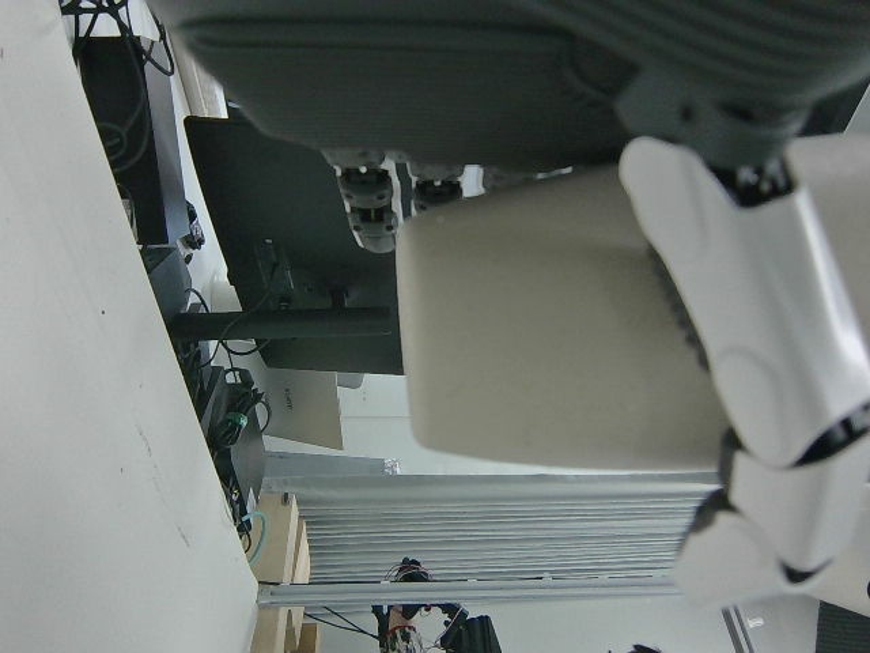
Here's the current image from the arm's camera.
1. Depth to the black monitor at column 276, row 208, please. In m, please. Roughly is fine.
around 0.82 m
